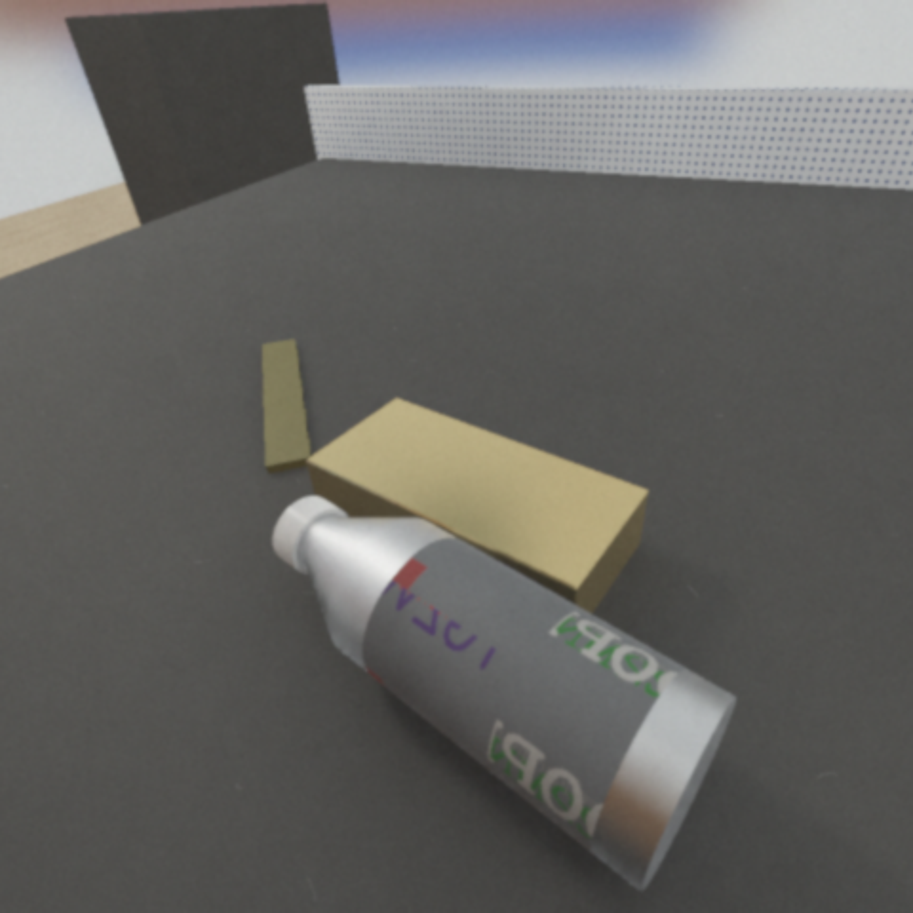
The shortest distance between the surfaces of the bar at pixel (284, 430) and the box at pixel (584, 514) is 3.3 centimeters.
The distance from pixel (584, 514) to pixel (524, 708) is 10.2 centimeters.
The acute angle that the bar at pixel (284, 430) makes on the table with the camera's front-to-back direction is 12 degrees.
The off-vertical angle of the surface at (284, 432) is 90 degrees.
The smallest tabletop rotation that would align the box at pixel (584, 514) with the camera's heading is 50 degrees.
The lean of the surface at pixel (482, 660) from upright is 57 degrees.
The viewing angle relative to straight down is 53 degrees.
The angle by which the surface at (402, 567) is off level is 12 degrees.
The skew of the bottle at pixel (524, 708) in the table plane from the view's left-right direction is 41 degrees.
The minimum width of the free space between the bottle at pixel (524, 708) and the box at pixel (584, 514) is 0.6 centimeters.
